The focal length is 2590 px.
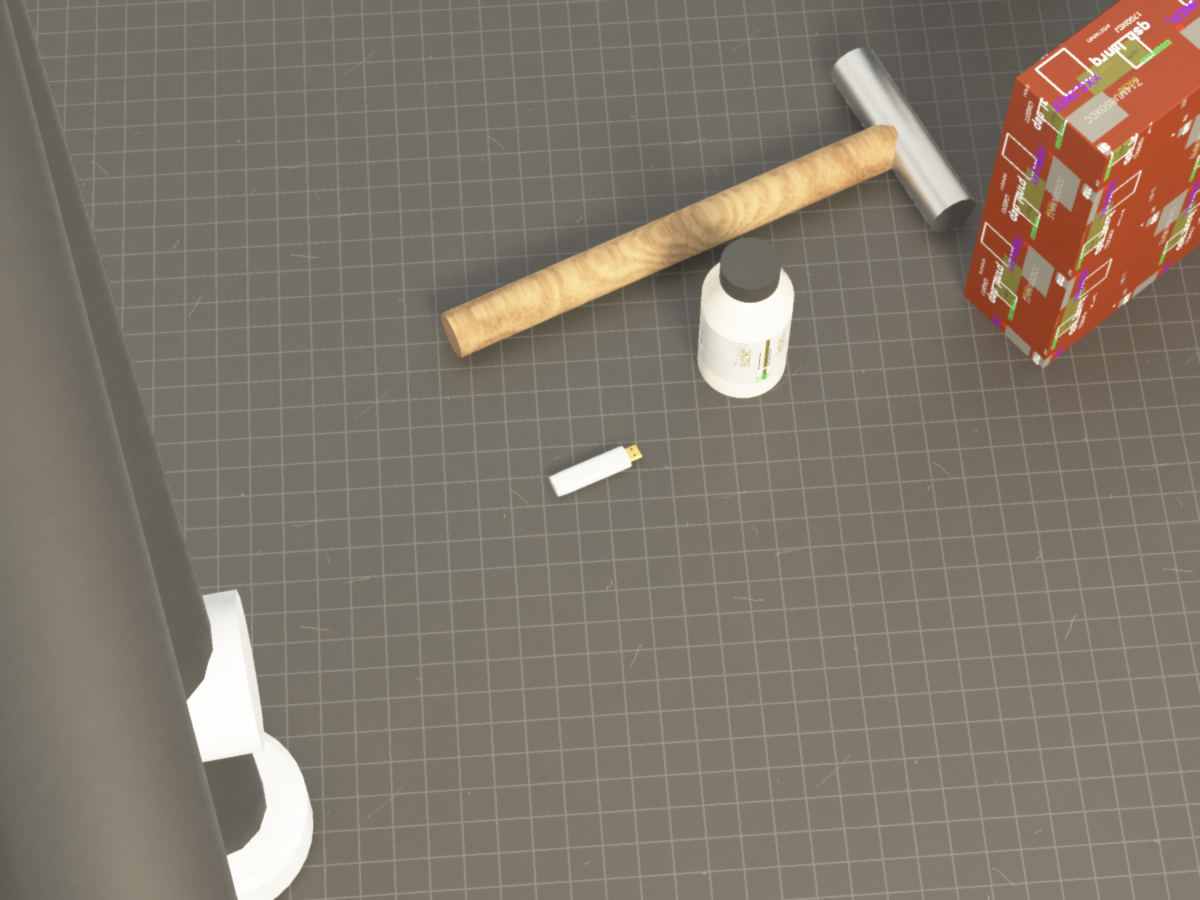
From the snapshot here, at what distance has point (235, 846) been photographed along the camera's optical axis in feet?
3.901

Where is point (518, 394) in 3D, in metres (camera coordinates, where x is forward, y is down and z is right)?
(1.344, -0.029, -0.042)

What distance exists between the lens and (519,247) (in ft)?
4.544

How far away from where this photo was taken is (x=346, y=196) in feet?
4.593

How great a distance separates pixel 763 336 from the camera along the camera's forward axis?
128.9cm

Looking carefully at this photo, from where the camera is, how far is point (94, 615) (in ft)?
1.820

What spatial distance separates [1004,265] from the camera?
131.4cm

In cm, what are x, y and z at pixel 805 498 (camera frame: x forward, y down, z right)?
(131.6, 2.5, 10.4)

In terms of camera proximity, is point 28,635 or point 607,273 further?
point 607,273

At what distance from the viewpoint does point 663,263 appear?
1363 millimetres

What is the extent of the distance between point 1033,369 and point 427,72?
37.2 cm

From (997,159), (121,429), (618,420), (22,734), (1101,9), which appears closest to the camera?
(22,734)

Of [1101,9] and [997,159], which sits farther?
[1101,9]

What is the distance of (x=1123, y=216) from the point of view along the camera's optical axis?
1.255m

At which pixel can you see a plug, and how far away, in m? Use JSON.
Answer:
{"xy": [594, 469], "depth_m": 1.316}

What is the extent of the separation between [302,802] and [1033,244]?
0.446 metres

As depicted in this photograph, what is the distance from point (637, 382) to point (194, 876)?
0.810m

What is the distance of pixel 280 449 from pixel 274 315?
80mm
